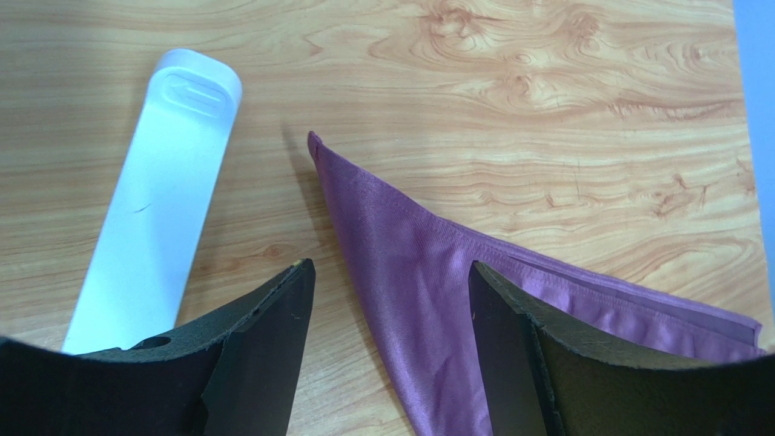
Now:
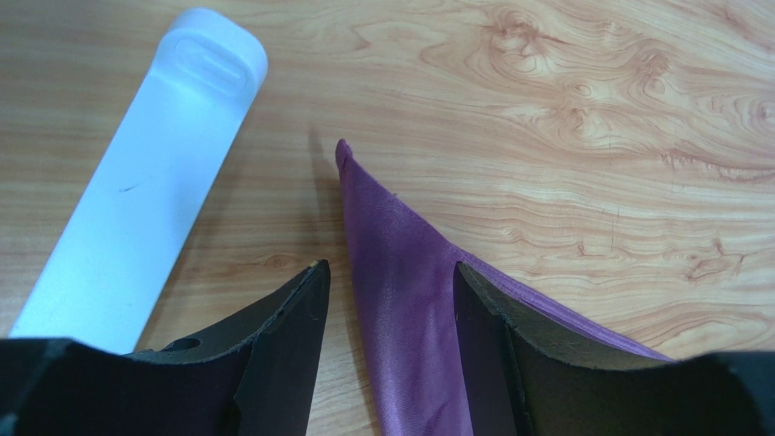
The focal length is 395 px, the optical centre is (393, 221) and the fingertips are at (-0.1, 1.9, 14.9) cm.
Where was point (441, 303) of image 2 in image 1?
[427, 264]
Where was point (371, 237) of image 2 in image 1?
[353, 216]
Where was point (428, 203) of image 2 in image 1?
[401, 179]
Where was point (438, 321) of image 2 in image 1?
[428, 281]
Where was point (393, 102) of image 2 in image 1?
[352, 96]
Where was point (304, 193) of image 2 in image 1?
[288, 187]
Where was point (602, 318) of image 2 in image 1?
[583, 261]
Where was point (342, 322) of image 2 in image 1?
[342, 297]
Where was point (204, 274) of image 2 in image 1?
[215, 271]
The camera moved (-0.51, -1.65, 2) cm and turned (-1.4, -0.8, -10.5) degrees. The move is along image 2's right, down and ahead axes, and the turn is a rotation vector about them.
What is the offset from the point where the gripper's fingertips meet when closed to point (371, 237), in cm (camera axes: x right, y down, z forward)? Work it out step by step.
Same point in image 1: (353, 216)
Lens distortion: small
With the camera's turn undone = (353, 216) rotated by (1.4, 0.8, 10.5) degrees = (361, 200)
Shift in y = 200 - 237 = -37 px
Pixels from centre = 200 - 221 = -21 px
Depth = (focal length · move down - pixels from centre · move ahead) / shift = (395 · (-1.65) - (-21) · 2) / (-37) = (-651.75 - (-42)) / (-37) = -609.75 / (-37) = 16.5 cm
Right of the camera = (x - centre x) · depth / focal length = (371 - 393) · 16.5 / 395 = -0.9 cm
Down from the camera = (y - centre y) · depth / focal length = (237 - 221) · 16.5 / 395 = 0.7 cm
Offset = (right, down, depth) - fingertips = (-0.9, 0.7, 16.5) - (-0.1, 1.9, 14.9) = (-0.8, -1.2, 1.6) cm
If I closed now, would that point be between the fingertips? no
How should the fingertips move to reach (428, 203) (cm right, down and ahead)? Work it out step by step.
Same point in image 1: (401, 179)
Lens distortion: small
With the camera's turn undone = (401, 179) rotated by (1.4, 0.8, 10.5) degrees = (415, 172)
Shift in y = 172 - 203 = -31 px
Pixels from centre = 172 - 221 = -49 px
Depth = (focal length · move down - pixels from centre · move ahead) / shift = (395 · (-1.65) - (-49) · 2) / (-31) = (-651.75 - (-98)) / (-31) = -553.75 / (-31) = 17.9 cm
Right of the camera = (x - centre x) · depth / focal length = (428 - 393) · 17.9 / 395 = 1.6 cm
Down from the camera = (y - centre y) · depth / focal length = (203 - 221) · 17.9 / 395 = -0.8 cm
Offset = (right, down, depth) - fingertips = (1.6, -0.8, 17.9) - (-0.1, 1.9, 14.9) = (1.7, -2.7, 3.0) cm
If I closed now, would that point be between the fingertips? no
